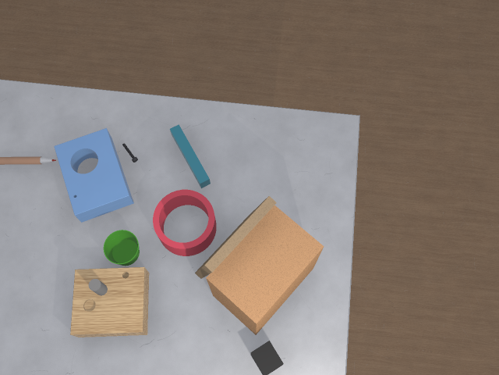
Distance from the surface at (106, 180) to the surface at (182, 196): 12.6 cm
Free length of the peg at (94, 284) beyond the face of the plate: 3.9 cm
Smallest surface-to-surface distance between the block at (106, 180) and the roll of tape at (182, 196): 5.0 cm
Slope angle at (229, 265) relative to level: 0°
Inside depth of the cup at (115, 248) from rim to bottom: 3.2 cm
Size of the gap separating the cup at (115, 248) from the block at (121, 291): 0.6 cm
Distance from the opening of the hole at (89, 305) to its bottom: 0.5 cm
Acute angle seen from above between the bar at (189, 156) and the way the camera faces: 28°
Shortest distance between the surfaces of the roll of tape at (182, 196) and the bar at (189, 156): 2.2 cm
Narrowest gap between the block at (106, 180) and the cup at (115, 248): 4.8 cm
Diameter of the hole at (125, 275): 1.0 cm
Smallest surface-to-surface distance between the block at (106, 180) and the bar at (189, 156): 9.7 cm
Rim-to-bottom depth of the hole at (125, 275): 0.8 cm
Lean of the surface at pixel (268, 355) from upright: 90°
